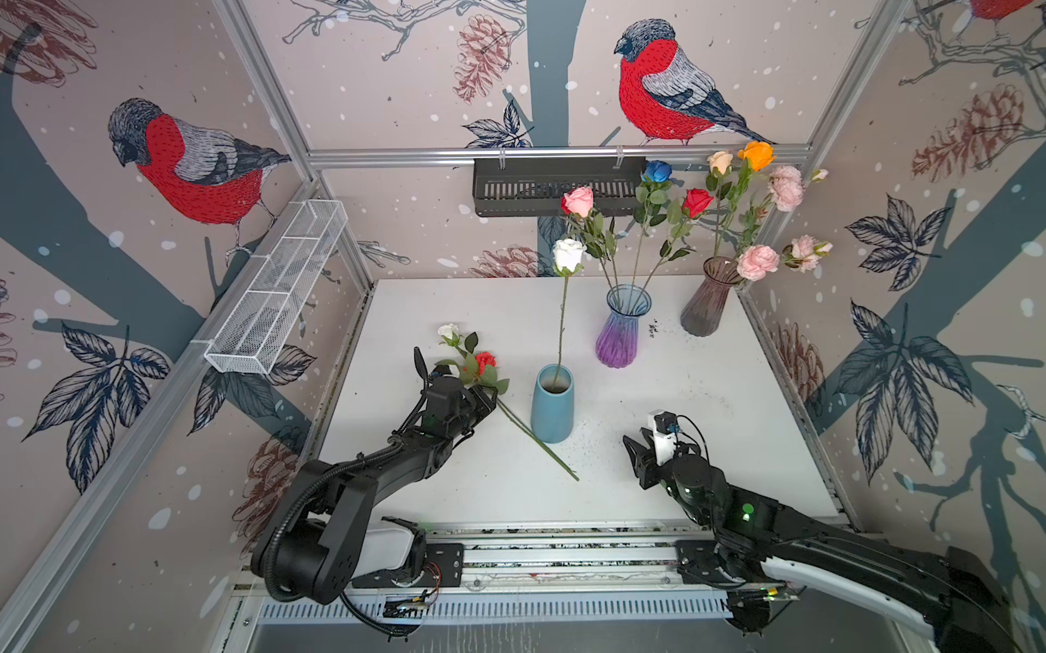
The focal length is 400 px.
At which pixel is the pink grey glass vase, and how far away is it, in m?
(701, 314), 1.072 m
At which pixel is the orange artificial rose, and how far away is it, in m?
(759, 155), 0.885 m
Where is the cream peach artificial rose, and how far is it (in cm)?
(721, 161), 90.1 cm
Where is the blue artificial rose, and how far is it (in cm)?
(654, 191), 85.4 cm
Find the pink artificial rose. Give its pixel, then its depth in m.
(601, 244), 0.867 m
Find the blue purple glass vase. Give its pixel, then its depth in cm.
(618, 339), 109.8 cm
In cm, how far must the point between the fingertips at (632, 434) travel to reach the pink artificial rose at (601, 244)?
40.7
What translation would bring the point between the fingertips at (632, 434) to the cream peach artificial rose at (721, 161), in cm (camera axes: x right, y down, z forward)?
22.3, -59.4, 9.0
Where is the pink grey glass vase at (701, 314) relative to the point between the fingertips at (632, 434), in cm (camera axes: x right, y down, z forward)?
25.2, -24.5, 26.1
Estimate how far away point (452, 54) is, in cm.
83.2
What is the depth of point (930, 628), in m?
0.49
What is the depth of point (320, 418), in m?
1.00
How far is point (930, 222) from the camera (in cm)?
66.4
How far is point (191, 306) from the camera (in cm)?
66.6
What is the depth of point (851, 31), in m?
0.79
